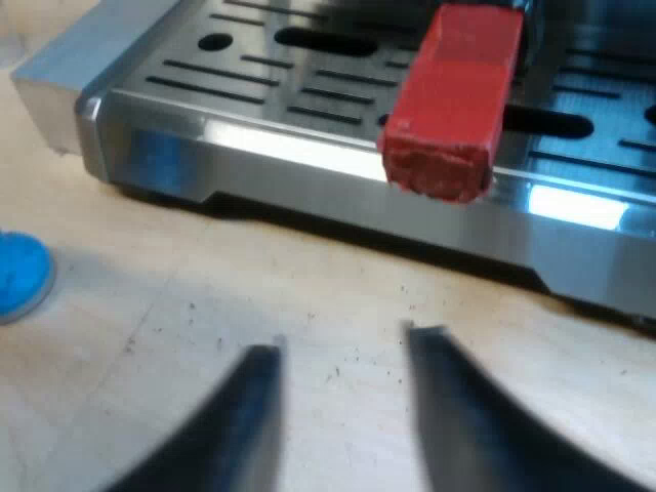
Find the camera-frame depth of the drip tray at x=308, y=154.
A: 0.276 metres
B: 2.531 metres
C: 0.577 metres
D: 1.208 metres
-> A
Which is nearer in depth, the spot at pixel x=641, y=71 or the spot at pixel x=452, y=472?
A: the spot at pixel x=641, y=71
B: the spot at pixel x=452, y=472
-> B
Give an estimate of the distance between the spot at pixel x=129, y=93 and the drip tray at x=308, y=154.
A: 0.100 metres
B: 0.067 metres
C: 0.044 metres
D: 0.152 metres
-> A
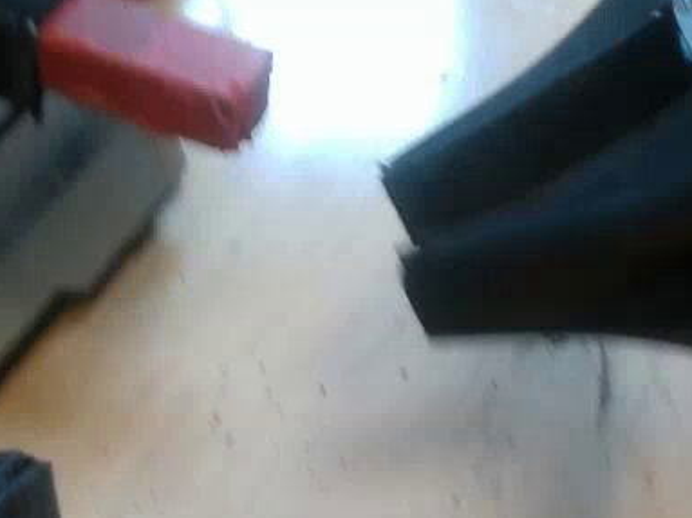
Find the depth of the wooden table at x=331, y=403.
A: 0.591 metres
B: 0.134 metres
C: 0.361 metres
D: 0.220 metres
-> C
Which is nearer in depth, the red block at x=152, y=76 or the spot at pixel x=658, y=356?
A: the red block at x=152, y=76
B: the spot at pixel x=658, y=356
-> A
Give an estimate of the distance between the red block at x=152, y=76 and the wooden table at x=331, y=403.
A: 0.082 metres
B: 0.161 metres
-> B
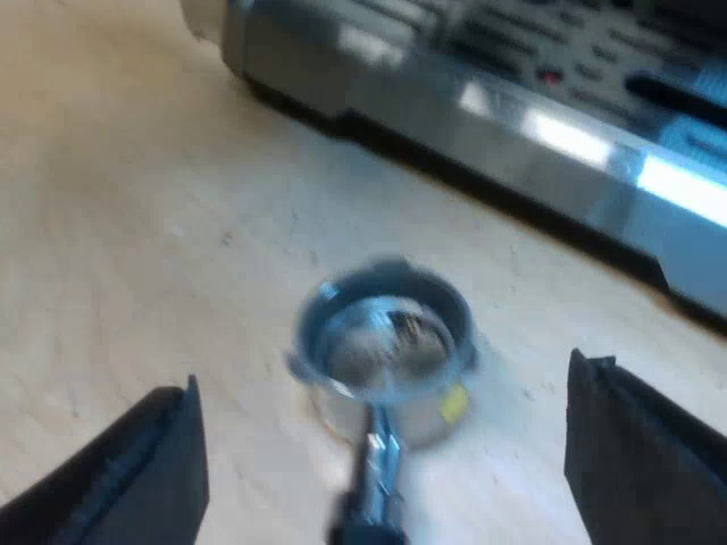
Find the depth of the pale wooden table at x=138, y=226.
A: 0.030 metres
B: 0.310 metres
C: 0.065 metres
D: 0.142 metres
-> B
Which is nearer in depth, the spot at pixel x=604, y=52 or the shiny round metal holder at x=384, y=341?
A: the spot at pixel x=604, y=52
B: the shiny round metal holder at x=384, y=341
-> B
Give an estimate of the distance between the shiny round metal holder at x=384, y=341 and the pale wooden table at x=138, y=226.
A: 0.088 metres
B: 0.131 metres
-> B
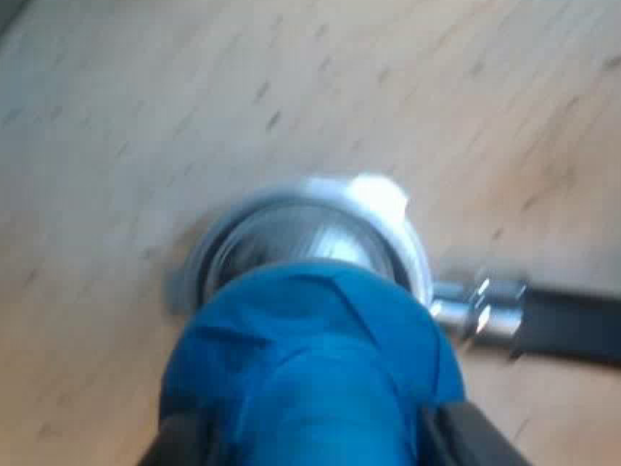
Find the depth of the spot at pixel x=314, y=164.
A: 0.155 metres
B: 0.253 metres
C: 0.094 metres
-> B
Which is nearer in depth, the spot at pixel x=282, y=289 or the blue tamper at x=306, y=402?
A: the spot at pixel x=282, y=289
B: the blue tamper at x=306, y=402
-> B
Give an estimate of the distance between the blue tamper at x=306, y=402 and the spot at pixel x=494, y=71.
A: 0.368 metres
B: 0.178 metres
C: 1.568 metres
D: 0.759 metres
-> B
